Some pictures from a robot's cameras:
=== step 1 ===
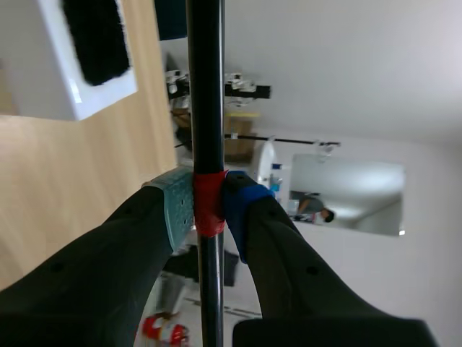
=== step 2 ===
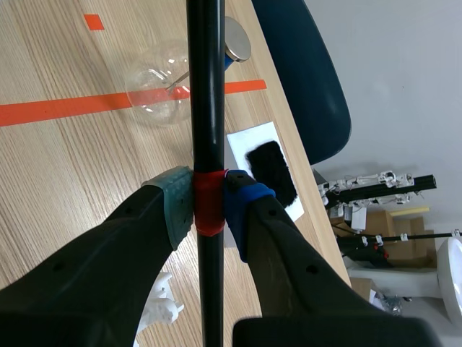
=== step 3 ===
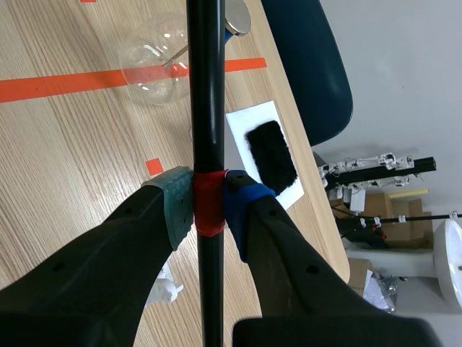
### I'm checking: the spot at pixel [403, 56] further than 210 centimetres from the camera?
No

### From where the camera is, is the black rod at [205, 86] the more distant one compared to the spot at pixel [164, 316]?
No

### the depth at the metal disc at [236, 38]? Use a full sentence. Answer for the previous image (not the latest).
Along the camera's viewing axis, the metal disc at [236, 38] is 29 centimetres out.

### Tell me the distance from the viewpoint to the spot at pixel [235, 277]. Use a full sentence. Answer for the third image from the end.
The photo places the spot at pixel [235, 277] at a depth of 262 centimetres.

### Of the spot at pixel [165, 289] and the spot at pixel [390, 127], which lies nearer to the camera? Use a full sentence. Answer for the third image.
Between the spot at pixel [165, 289] and the spot at pixel [390, 127], the one more in the foreground is the spot at pixel [165, 289].

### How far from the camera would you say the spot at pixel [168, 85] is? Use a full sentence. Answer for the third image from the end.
The distance between the lens and the spot at pixel [168, 85] is 195 centimetres.

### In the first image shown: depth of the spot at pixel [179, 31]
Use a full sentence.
The spot at pixel [179, 31] lies at roughly 62 centimetres from the camera.

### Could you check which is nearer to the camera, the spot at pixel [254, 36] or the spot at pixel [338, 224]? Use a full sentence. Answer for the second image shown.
Between the spot at pixel [254, 36] and the spot at pixel [338, 224], the lens is nearest to the spot at pixel [254, 36].

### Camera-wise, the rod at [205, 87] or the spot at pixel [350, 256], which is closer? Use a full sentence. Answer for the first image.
Weighing the rod at [205, 87] against the spot at pixel [350, 256] for camera distance, the nearer is the rod at [205, 87].

